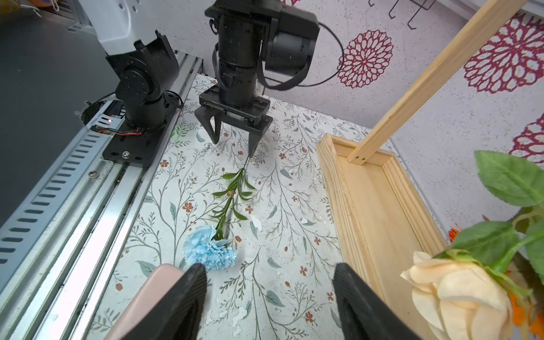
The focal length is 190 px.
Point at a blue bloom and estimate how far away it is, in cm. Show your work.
Pixel: (204, 250)
Edge pixels: (191, 233), (222, 269)
Span in the image = √((222 − 191)² + (269 − 233)²) = 48 px
True span ≈ 6.3 cm
Distance from the camera = focal length × true span / span in the image = 190 × 6.3 / 48 = 24.9 cm
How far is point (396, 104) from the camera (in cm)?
41.2
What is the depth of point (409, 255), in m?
0.415
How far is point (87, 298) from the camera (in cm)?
21.9
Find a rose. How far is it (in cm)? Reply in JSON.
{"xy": [461, 301], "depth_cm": 12.9}
